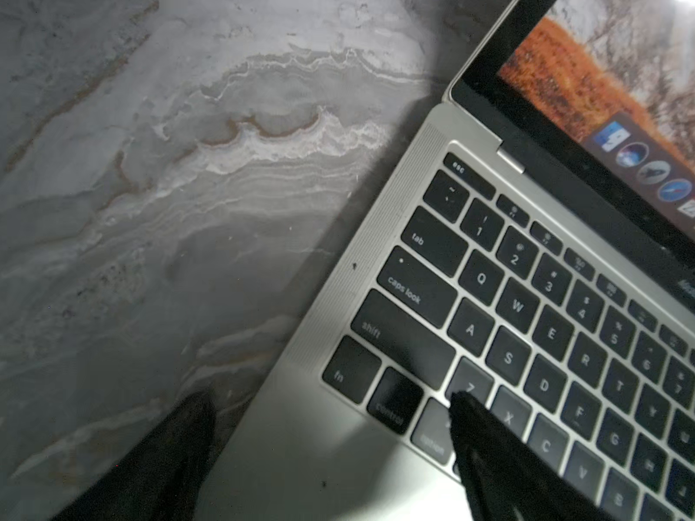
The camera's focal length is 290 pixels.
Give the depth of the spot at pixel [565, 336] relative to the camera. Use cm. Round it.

13 cm

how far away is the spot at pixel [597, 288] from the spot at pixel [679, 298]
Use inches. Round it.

2 in

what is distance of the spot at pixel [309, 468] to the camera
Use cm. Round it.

10 cm

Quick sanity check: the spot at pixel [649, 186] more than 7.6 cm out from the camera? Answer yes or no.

yes

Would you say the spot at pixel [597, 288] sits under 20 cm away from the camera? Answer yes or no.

yes

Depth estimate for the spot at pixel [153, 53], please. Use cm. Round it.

10 cm

